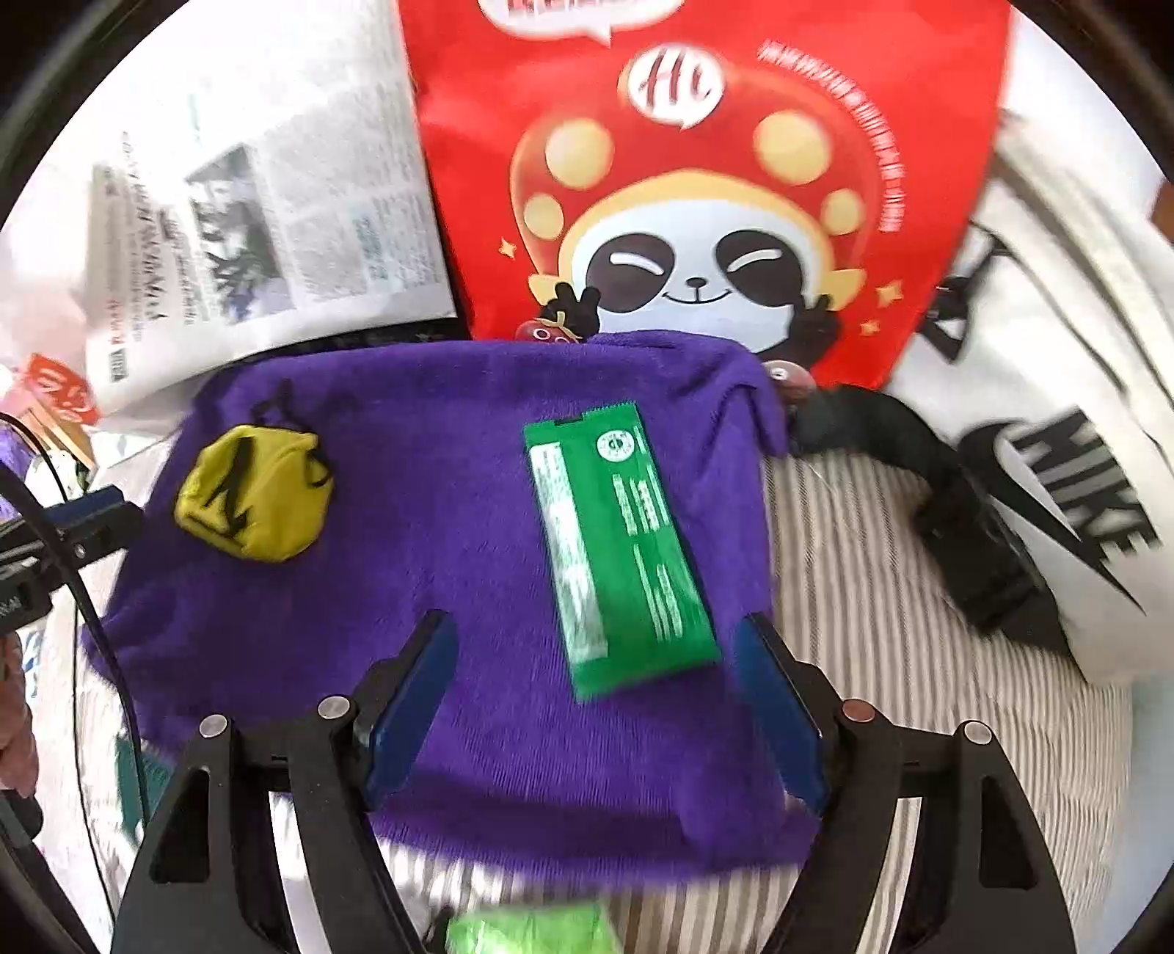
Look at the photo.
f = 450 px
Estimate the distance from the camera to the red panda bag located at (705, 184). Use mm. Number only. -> 135
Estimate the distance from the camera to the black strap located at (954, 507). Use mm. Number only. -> 162
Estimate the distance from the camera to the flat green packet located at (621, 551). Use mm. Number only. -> 179
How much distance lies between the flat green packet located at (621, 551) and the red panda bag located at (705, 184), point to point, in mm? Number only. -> 148
